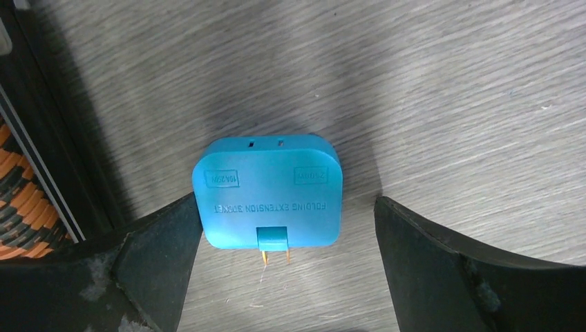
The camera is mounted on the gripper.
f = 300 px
Prompt: The blue plug @ column 267, row 178 width, in meters?
Response: That'd be about 0.063 meters.

Prompt: What's the z-distance of the blue plug @ column 267, row 178 from the camera, in meters?
Response: 0.127 meters, roughly.

